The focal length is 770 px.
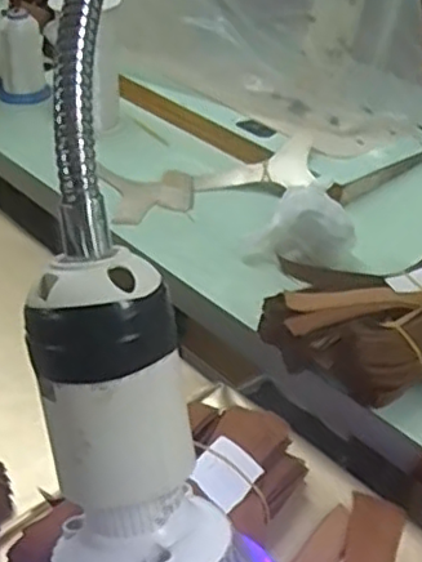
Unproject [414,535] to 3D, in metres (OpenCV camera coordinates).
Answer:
(0.139, 0.175, 0.542)

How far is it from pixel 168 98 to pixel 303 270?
323 millimetres

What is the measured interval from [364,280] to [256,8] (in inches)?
15.67

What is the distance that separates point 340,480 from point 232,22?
0.567m

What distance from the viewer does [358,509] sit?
0.552 metres

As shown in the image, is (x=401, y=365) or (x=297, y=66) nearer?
(x=401, y=365)

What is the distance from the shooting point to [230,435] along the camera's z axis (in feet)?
1.710

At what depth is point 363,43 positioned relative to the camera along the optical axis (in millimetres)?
900

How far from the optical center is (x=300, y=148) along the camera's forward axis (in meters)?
0.825

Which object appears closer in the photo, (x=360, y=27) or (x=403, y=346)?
(x=403, y=346)

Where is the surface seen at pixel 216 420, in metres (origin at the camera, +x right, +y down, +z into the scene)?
(0.003, 0.098, 0.541)

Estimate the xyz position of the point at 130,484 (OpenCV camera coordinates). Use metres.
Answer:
(-0.020, 0.050, 0.190)

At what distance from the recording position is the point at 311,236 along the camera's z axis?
0.722 m

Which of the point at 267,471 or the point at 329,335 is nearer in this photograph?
the point at 267,471

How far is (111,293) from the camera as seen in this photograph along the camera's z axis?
18.0 cm

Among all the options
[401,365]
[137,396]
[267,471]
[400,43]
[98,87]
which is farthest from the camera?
[400,43]

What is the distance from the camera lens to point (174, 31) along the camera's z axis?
3.191ft

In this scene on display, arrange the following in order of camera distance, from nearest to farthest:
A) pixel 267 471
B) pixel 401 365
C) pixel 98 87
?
pixel 267 471 < pixel 401 365 < pixel 98 87

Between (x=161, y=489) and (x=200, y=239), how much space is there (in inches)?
23.09

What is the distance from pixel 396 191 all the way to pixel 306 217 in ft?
1.067

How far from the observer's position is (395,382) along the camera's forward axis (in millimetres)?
571

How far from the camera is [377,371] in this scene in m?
0.570
